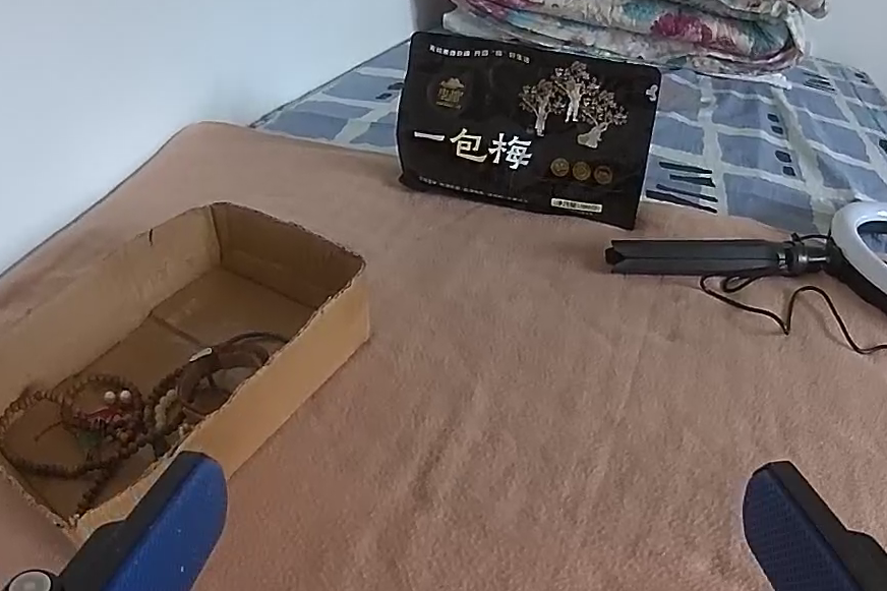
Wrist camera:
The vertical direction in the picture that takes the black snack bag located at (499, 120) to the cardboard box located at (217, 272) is down.
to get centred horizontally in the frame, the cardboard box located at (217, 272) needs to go right.
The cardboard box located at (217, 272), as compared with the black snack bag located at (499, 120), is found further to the left in the image.
